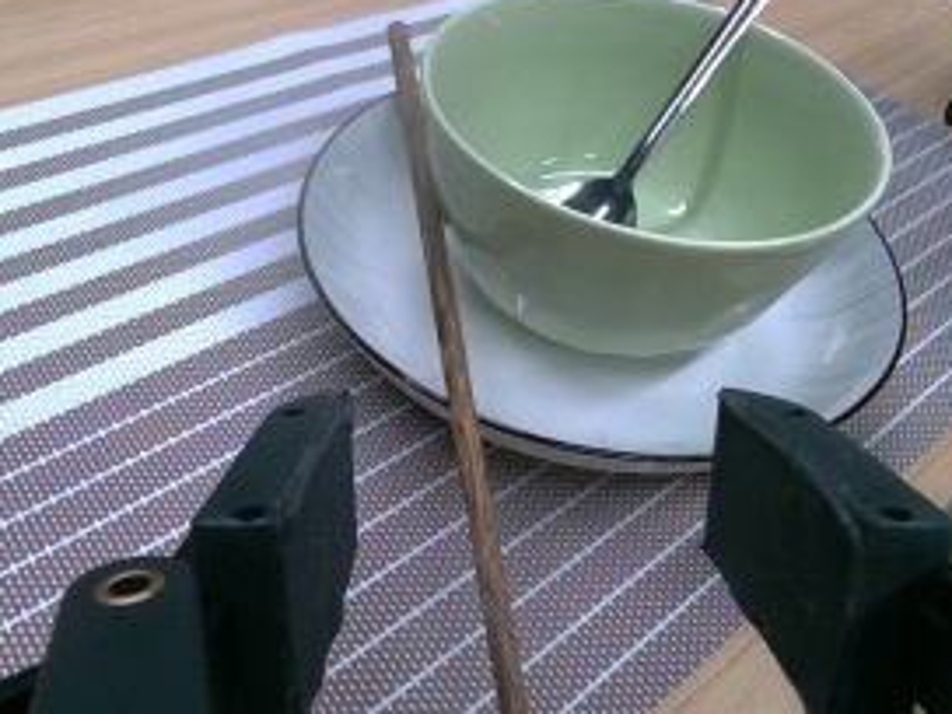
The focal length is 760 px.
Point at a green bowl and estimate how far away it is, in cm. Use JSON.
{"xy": [558, 64], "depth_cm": 23.4}
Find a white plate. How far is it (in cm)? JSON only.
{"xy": [600, 414], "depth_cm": 21.1}
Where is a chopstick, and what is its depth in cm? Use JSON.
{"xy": [428, 215], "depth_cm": 20.9}
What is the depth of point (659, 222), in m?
0.256
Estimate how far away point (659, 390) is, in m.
0.220
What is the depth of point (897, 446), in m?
0.227
